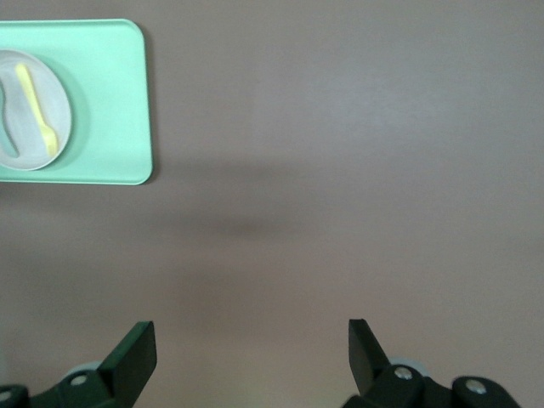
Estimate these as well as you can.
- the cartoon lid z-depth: No cartoon lid in view
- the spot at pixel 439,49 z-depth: 48.4 centimetres
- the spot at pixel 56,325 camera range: 66.6 centimetres
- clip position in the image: Not visible
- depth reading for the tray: 55.3 centimetres
